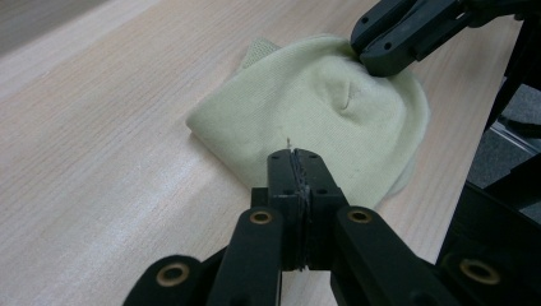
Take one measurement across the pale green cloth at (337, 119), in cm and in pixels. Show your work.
True size ~ 9.7 cm
Opposite edges: (207, 97), (422, 134)
Apparent size = sqrt((422 - 207)**2 + (134 - 97)**2) = 218 px
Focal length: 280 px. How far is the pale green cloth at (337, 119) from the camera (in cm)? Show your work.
Depth = focal length * true size / apparent size = 280 * 9.7 / 218 = 12.5 cm
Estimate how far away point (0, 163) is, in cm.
10.6
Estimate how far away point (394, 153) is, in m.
0.124
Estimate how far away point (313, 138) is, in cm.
10.8
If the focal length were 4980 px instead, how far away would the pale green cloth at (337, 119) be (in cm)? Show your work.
Depth = focal length * true size / apparent size = 4980 * 9.7 / 218 = 221.6 cm
